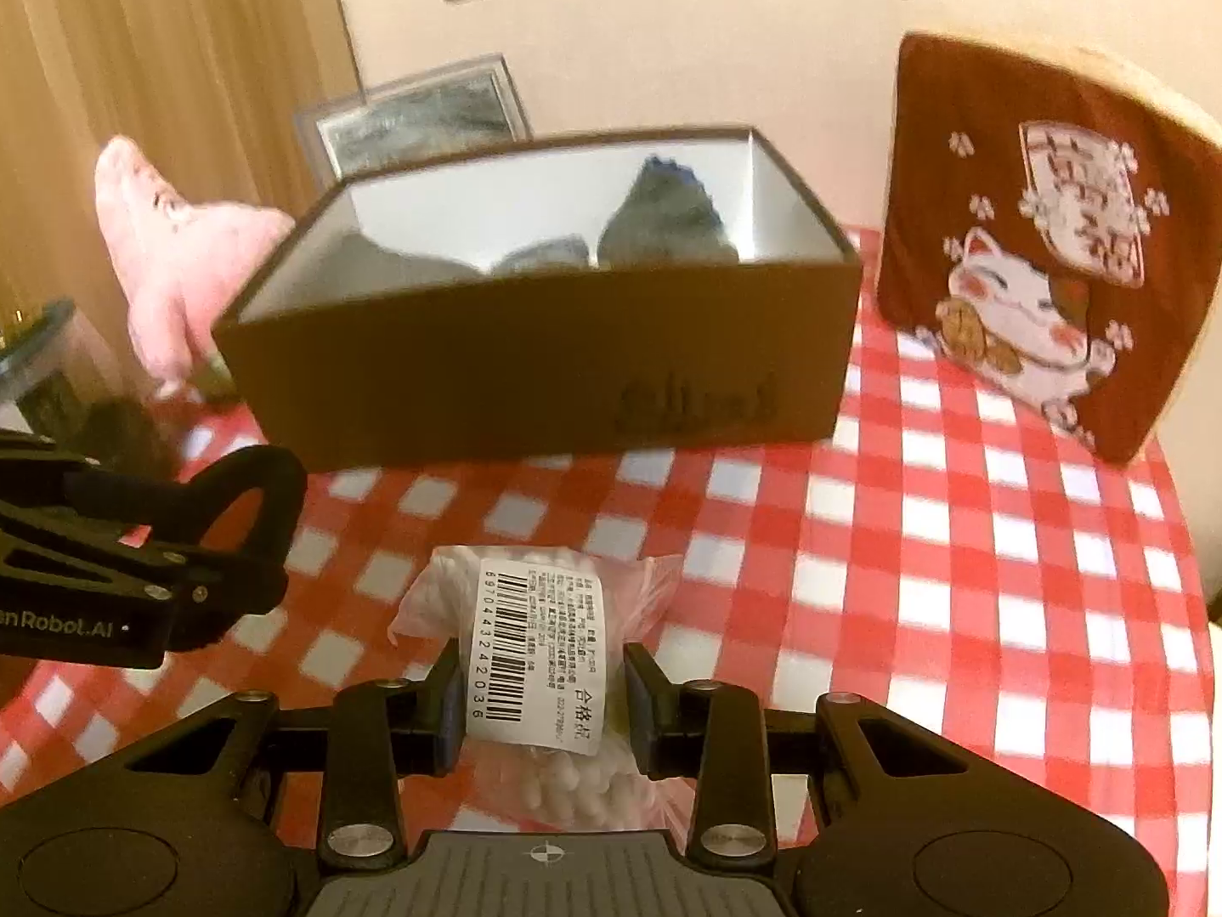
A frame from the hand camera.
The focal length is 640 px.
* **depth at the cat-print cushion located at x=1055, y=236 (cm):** 26
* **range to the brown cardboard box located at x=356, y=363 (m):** 0.32
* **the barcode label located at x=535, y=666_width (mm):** 27
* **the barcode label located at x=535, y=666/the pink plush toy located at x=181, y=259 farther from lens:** pink plush toy
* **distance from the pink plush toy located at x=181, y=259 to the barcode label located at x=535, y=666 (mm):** 427
